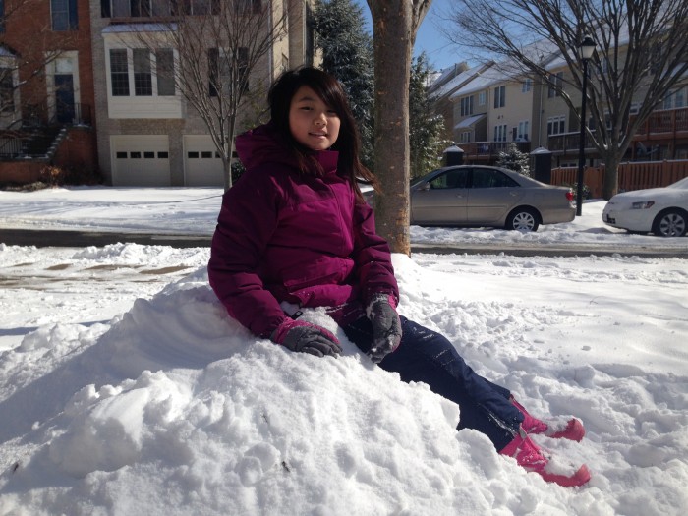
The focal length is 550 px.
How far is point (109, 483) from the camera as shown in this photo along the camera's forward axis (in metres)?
1.73

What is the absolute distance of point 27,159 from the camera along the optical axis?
76.3ft

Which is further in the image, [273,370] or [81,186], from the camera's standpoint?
[81,186]

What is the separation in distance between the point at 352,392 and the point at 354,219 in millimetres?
990

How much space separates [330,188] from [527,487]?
150 centimetres

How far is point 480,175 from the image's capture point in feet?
40.1

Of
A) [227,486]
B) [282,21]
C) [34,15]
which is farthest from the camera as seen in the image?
[34,15]

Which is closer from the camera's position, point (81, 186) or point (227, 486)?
point (227, 486)

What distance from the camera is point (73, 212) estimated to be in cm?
1527

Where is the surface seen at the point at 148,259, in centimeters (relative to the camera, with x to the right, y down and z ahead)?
(-285, 3, 800)

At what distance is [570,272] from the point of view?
23.0 feet

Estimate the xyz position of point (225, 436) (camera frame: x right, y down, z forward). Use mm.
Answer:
(-392, 592, 1812)

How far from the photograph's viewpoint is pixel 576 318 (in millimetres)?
4594

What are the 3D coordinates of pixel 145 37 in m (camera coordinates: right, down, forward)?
(-5.34, -5.94, 14.77)

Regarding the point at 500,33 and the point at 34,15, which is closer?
the point at 500,33

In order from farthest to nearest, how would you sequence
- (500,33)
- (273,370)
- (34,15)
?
(34,15) → (500,33) → (273,370)

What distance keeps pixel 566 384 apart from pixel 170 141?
2528 cm

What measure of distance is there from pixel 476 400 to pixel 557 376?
140cm

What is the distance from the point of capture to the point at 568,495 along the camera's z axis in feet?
7.26

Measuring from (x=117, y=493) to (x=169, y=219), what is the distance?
13.2 metres

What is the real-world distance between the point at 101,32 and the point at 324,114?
86.1 ft

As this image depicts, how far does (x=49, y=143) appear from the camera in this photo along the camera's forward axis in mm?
24938

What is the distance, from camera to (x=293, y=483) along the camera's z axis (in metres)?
1.73
